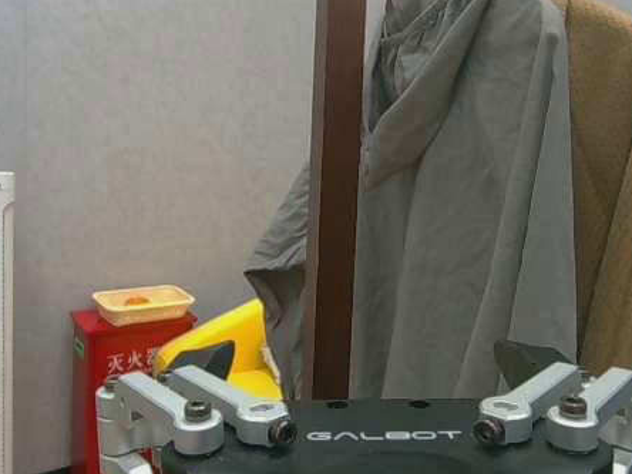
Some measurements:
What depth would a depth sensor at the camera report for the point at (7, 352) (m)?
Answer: 1.44 metres
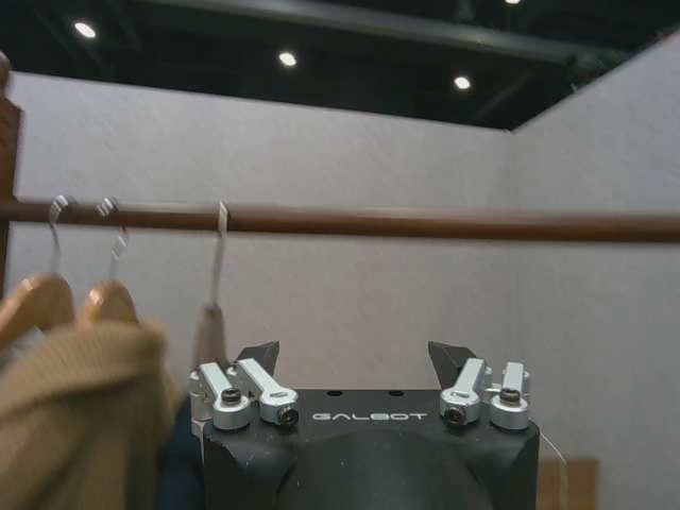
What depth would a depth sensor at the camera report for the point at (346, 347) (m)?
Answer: 1.93 metres
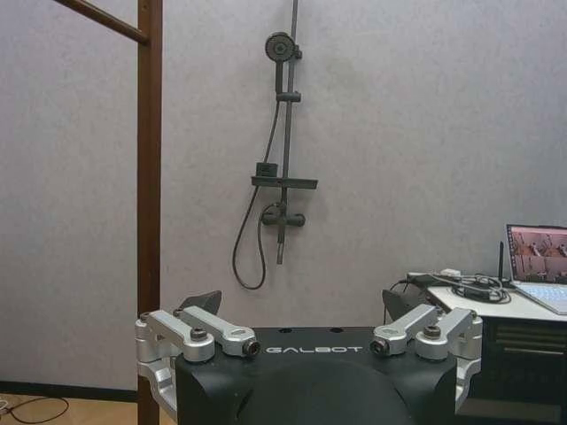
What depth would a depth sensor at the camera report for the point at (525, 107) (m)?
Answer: 1.48 metres
